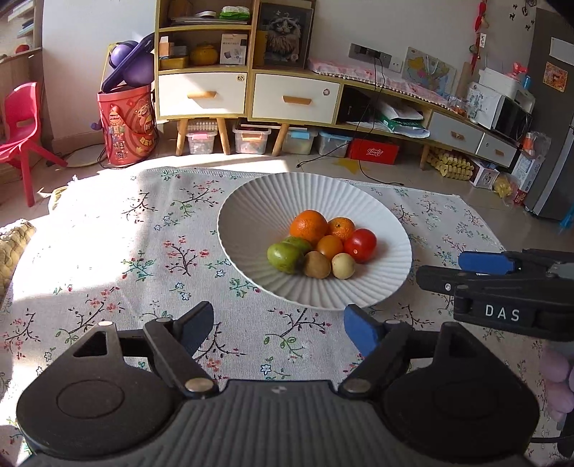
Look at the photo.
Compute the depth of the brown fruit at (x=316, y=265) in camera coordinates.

Looks like 0.247 m.

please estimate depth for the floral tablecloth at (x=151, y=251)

It's 0.271 m away.

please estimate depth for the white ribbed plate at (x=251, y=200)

0.307 m or so.

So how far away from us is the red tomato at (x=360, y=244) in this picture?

I'd say 0.261 m.

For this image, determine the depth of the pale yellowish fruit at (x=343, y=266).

Its depth is about 0.245 m.

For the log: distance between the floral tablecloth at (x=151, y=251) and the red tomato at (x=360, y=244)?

My estimate is 0.222 m.

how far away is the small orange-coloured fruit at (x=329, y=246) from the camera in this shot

Looks like 0.269 m.

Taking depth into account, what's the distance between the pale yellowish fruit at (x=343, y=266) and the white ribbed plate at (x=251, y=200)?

About 0.132 m.

